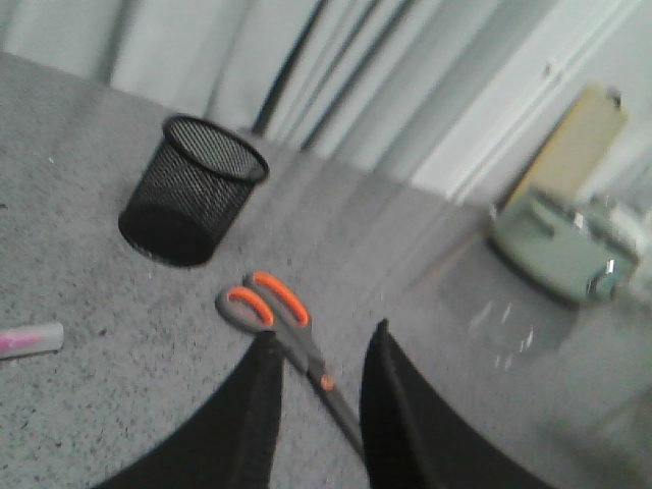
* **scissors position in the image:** 263,305
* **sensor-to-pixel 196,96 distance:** 63.4 centimetres
